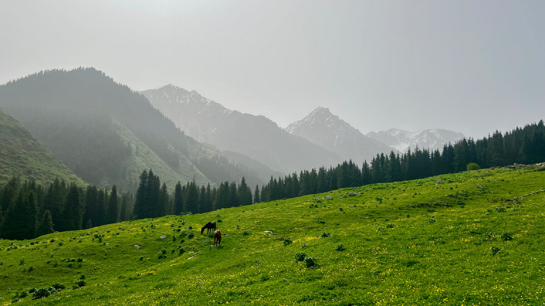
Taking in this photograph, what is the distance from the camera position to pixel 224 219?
1857 inches

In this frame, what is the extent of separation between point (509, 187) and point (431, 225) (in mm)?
32945

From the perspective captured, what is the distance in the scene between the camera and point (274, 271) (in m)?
18.3

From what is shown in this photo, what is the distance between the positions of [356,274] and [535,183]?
47.6m

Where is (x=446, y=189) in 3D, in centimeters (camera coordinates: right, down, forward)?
(3333, 695, 4594)

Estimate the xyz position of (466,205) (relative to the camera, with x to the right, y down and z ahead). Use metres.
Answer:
(29.10, 7.85, 36.06)

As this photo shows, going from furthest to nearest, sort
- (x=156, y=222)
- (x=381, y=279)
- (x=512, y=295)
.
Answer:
(x=156, y=222) → (x=381, y=279) → (x=512, y=295)

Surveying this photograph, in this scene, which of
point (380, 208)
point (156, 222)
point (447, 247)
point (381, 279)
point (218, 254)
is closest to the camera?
point (381, 279)

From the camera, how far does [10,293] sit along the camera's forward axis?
75.2 feet

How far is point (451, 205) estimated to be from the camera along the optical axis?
37.2 m

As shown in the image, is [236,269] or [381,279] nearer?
[381,279]

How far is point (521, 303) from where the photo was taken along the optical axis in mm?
10555

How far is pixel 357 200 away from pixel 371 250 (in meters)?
31.4

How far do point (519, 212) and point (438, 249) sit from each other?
41.4 ft

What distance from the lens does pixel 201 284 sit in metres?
18.3

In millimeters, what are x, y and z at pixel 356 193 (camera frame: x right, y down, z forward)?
(19336, 9382, 55094)

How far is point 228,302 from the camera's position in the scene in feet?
48.4

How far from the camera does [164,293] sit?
59.5ft

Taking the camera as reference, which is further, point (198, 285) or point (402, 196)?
point (402, 196)

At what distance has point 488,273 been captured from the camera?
534 inches

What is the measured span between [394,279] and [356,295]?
2.96 metres

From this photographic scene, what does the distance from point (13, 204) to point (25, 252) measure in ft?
202

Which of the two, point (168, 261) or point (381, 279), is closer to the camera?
point (381, 279)
